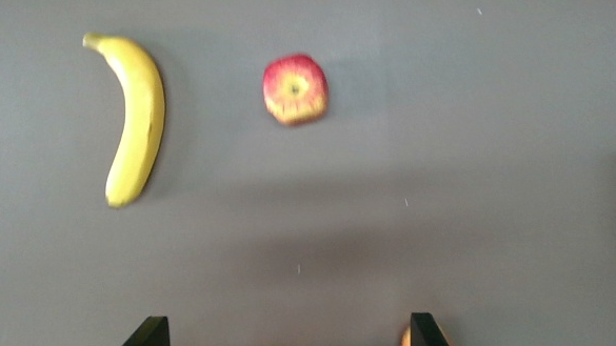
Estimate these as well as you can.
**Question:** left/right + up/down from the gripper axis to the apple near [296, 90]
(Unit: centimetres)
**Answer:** 1.2 left and 11.9 up

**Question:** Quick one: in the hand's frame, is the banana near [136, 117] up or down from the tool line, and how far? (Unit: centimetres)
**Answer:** 9.4 up

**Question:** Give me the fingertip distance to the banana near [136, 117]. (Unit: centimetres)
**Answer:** 34.8

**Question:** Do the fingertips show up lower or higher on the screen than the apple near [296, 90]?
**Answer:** lower

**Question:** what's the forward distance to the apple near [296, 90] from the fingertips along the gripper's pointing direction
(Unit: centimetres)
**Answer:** 25.1

